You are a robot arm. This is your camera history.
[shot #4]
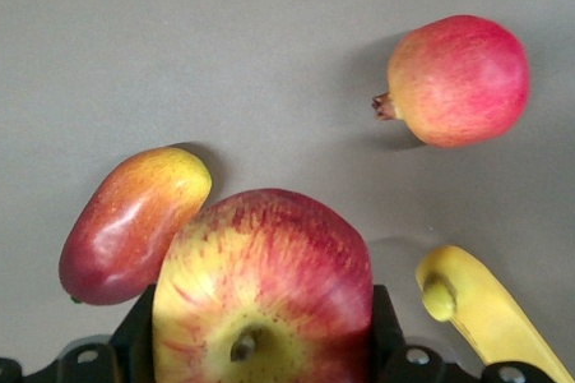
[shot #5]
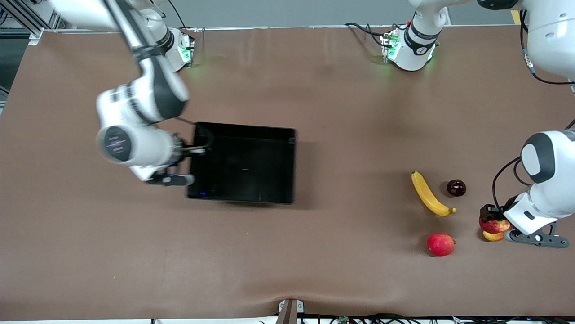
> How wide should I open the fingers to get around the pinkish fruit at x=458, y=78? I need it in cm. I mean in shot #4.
The pinkish fruit at x=458, y=78: about 7.7 centimeters.
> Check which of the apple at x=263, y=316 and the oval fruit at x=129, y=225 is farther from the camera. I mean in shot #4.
the oval fruit
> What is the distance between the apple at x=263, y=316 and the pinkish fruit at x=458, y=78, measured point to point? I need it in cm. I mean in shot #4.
I'd say 17.2 centimeters.
